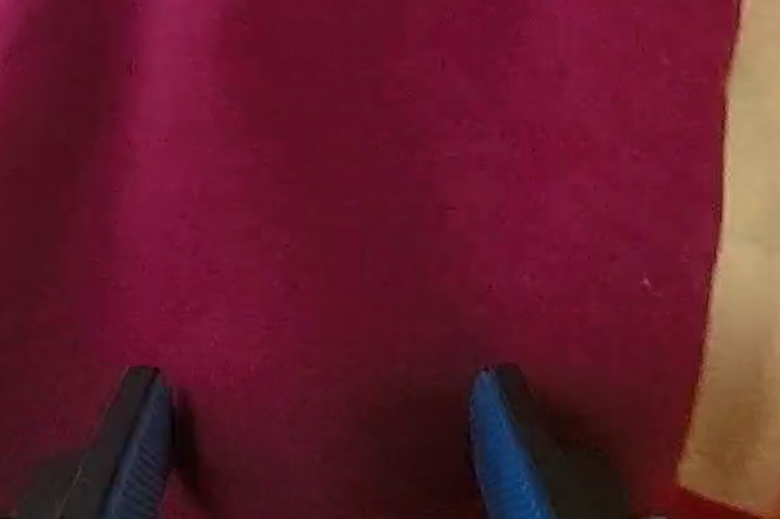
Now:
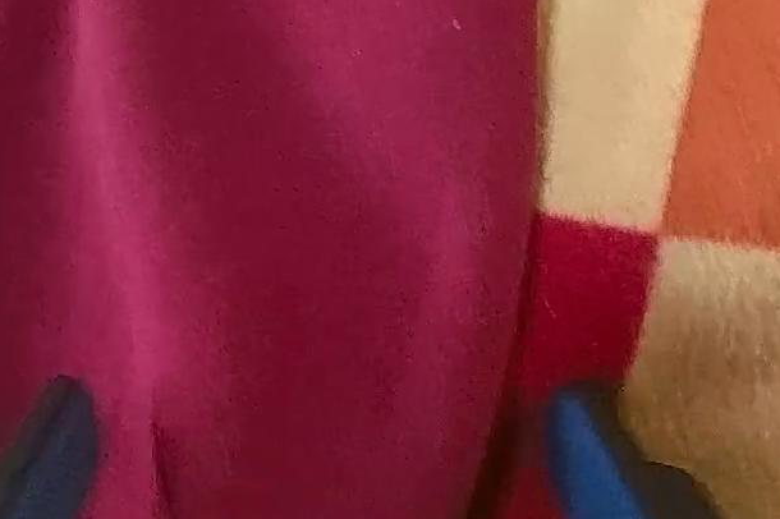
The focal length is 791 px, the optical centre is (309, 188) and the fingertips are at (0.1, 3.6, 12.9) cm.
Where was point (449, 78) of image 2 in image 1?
[614, 321]
